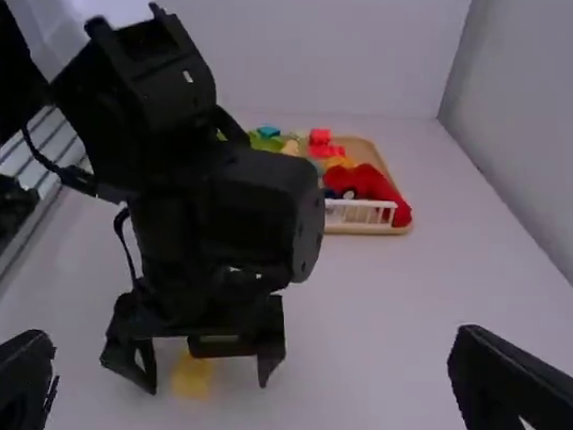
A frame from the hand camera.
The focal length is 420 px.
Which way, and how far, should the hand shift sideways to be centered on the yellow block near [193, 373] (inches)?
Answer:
It's 2.2 inches left.
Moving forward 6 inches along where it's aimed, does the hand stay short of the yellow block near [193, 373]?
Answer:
Yes
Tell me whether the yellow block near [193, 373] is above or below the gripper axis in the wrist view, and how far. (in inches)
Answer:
Moving 9.5 inches down aligns it.
